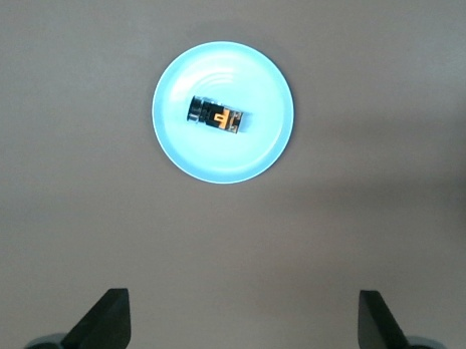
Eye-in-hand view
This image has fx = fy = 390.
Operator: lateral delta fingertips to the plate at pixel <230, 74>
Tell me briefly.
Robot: Looks like 40 mm left.
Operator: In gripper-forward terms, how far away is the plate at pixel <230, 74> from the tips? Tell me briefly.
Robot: 362 mm.
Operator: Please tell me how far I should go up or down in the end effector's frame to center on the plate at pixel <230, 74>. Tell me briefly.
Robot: Offset is 150 mm up.
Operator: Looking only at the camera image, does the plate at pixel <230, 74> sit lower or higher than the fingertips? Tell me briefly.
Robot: The plate at pixel <230, 74> is higher in the camera image.
